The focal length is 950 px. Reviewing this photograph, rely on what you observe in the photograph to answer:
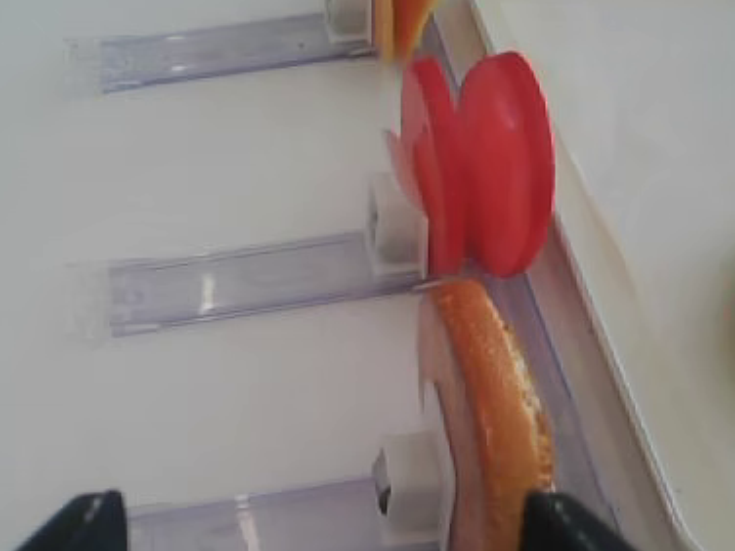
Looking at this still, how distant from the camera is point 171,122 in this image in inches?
17.95

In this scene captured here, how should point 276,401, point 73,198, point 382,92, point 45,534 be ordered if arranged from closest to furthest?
point 45,534, point 276,401, point 73,198, point 382,92

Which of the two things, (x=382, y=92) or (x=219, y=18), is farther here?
(x=219, y=18)

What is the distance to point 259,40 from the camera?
49.1 centimetres

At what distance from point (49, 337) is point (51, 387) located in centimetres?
2.5

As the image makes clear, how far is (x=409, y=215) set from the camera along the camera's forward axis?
0.365m

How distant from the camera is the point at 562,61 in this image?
1.570 feet

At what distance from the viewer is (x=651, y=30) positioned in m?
0.489

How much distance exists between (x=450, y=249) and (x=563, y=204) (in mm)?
90

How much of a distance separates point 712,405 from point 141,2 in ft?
1.141

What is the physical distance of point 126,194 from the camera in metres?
0.427

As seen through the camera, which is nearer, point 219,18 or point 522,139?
point 522,139

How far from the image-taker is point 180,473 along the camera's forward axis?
1.121ft

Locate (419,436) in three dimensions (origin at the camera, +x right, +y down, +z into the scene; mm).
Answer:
(16, 51, 303)

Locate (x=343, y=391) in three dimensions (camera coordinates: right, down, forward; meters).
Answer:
(-0.009, 0.044, 0.363)

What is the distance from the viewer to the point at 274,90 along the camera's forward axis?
469mm

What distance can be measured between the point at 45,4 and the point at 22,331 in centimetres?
21.4

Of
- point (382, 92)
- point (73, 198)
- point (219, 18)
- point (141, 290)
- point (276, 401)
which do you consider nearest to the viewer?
point (276, 401)

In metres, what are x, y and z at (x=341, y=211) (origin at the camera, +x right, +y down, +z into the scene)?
(-0.012, -0.028, 0.420)

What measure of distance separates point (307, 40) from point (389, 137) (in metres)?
0.139

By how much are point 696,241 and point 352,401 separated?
6.36 inches

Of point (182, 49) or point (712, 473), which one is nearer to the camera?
point (712, 473)

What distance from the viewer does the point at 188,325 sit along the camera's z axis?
0.382m
